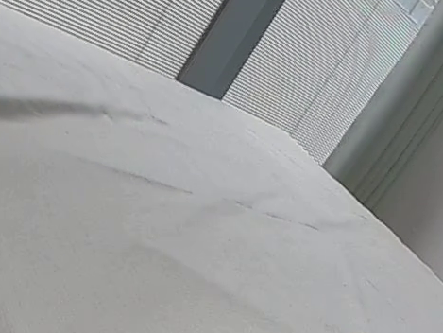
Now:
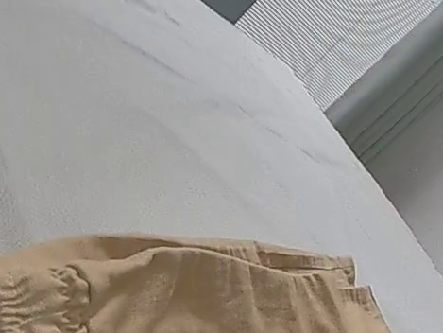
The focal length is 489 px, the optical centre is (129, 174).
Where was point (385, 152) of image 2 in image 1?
[393, 188]
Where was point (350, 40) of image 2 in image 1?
[337, 89]
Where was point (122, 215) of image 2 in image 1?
out of view
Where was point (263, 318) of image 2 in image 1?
out of view
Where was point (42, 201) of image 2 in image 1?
out of view
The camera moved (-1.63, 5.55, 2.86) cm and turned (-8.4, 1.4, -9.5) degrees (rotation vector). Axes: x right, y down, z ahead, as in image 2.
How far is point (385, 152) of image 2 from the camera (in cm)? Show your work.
Same point in image 1: (393, 188)
Lens distortion: too large to triangulate
Estimated depth ≈ 201.8 cm
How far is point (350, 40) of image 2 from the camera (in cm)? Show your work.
Same point in image 1: (337, 89)
Lens distortion: too large to triangulate
Estimated depth ≈ 170.7 cm
